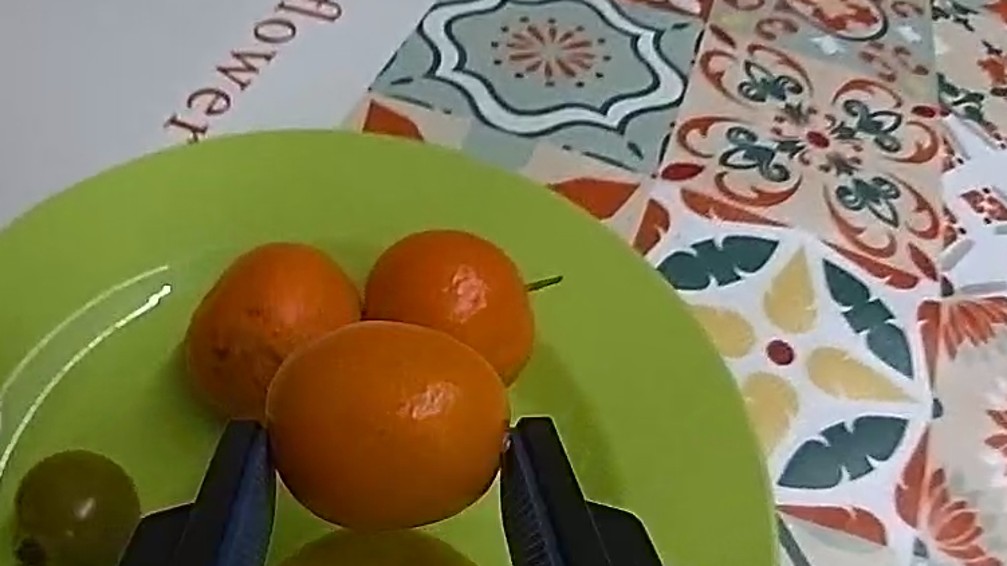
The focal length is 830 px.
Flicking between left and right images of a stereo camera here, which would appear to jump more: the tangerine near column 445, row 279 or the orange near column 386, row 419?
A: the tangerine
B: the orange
B
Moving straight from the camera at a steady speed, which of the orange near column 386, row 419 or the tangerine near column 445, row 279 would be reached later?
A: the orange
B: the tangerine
B
